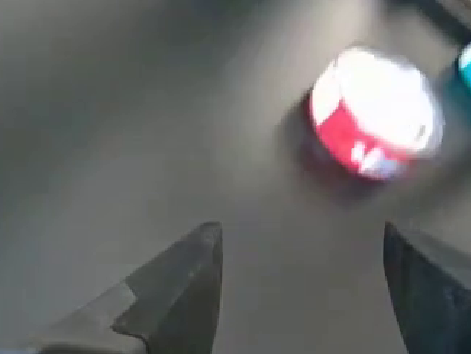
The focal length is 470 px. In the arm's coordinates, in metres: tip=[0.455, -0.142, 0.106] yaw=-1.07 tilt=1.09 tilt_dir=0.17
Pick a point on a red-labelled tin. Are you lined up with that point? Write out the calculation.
Red-labelled tin: pixel (376, 110)
Where the gripper would land if it went straight down: (146, 346)
Error right in the picture ≈ 0.109 m
Error up in the picture ≈ 0.142 m
Picture right, in the arm's axes = (cos(yaw), sin(yaw)) = (cos(-1.07), sin(-1.07)) = (0.480, -0.877)
Picture up, in the arm's axes = (-sin(yaw), cos(yaw)) = (0.877, 0.480)
Move = error right × picture right + error up × picture up = 0.109 × (0.480, -0.877) + 0.142 × (0.877, 0.480) = (0.177, -0.027) m
Target = tip + move = (0.455, -0.142) + (0.177, -0.027) = (0.632, -0.169) m
Length of the move = √(0.177² + (-0.027)²) = 0.179 m
Lined up (within 0.02 m)? 0.179 ≥ 0.02, so no
